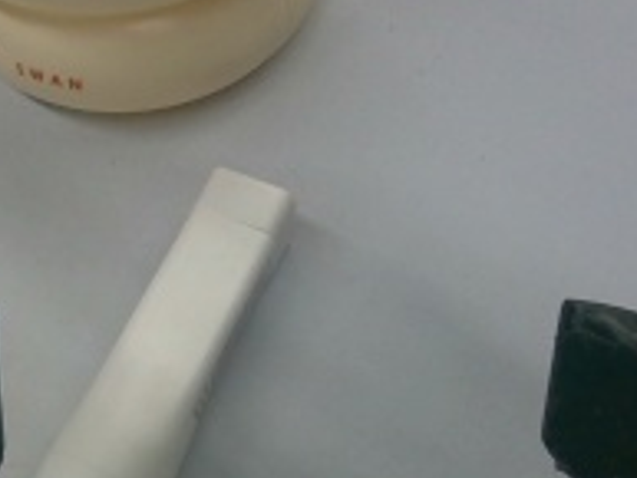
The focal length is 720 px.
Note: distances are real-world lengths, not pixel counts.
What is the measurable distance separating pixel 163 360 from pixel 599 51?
0.144m

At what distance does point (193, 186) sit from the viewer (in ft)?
0.578

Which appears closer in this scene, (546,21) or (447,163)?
(447,163)

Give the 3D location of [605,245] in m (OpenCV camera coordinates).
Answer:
(0.064, 0.002, 0.175)

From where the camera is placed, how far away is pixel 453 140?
18.8cm

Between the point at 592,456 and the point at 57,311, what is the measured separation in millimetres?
114

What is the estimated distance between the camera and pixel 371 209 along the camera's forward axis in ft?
0.577

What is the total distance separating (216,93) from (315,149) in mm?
31

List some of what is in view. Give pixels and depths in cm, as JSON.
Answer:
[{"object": "white tube", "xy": [156, 380], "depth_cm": 12.9}]

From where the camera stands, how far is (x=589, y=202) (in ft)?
0.592

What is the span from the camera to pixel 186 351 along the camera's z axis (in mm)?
133

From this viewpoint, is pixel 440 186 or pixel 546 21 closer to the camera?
pixel 440 186

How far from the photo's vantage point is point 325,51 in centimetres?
20.0

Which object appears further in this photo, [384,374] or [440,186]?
[440,186]

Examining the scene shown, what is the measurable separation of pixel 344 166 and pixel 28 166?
0.080 m

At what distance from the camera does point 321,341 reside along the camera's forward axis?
6.22 inches

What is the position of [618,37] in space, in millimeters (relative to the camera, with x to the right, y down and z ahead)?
(77, -52, 207)

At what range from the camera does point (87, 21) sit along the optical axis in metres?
0.154
